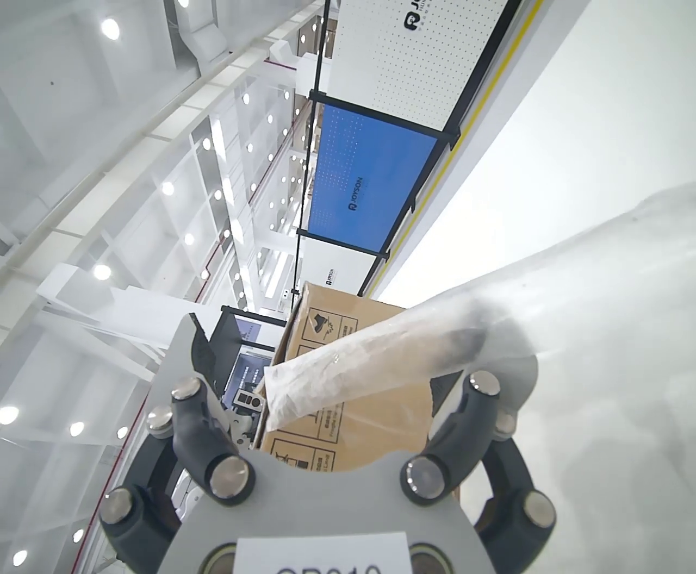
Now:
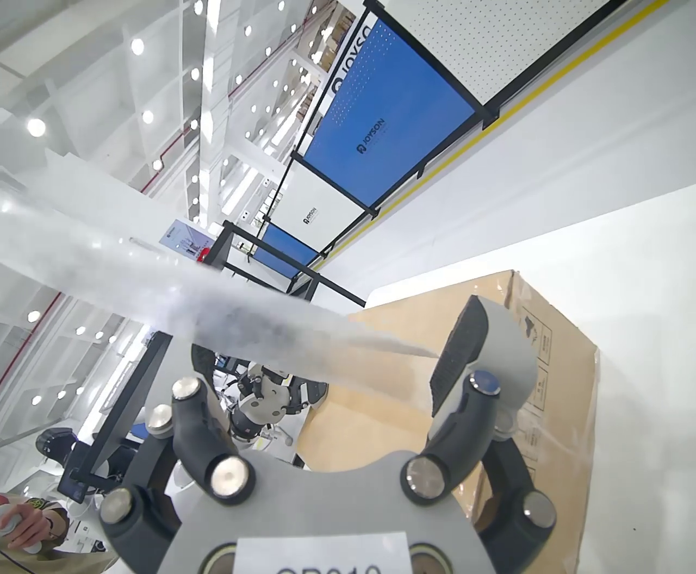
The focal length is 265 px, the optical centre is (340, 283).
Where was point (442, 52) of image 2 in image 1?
[391, 105]
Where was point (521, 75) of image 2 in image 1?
[467, 92]
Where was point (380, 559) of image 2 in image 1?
on the gripper
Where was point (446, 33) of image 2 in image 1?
[387, 90]
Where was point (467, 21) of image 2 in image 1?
[400, 73]
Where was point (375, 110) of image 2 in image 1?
[356, 171]
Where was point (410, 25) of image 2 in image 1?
[356, 97]
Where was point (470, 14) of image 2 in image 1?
[399, 67]
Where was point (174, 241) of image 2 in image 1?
hidden
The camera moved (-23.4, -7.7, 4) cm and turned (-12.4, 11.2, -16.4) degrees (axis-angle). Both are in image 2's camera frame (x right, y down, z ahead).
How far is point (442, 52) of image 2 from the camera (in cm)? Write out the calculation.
Same point in image 1: (391, 105)
Lens distortion: too large to triangulate
Estimated depth ≈ 168.0 cm
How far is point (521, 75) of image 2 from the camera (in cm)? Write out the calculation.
Same point in image 1: (467, 92)
Lens distortion: too large to triangulate
Estimated depth ≈ 164.3 cm
